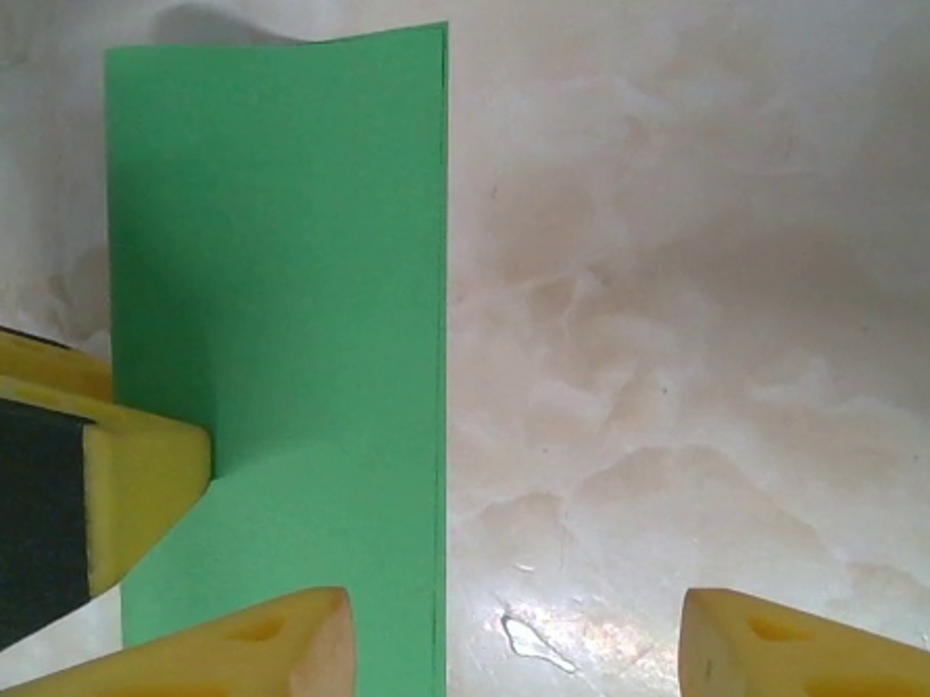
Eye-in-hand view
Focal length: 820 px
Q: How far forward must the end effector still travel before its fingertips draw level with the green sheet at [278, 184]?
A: 11.1 cm
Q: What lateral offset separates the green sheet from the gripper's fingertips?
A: 5.3 cm to the left
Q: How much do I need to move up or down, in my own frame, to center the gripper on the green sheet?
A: 2.0 cm up
